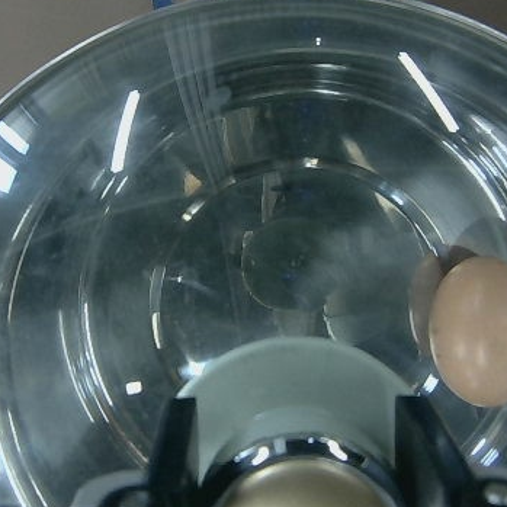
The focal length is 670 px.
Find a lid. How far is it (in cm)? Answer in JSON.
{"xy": [314, 159], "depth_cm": 28.6}
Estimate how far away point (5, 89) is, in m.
0.336
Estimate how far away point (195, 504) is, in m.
0.131
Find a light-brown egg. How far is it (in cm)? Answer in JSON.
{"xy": [481, 324], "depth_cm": 25.6}
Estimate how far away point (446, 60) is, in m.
0.206
